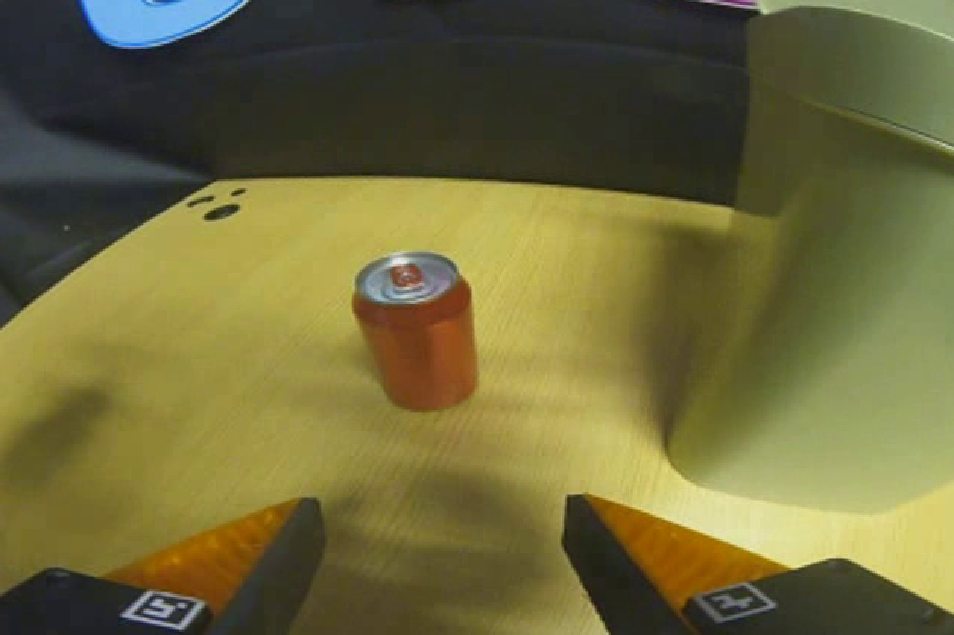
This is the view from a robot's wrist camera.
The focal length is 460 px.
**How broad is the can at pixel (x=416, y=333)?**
Approximately 60 mm

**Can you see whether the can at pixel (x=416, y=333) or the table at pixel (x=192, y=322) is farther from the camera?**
The table

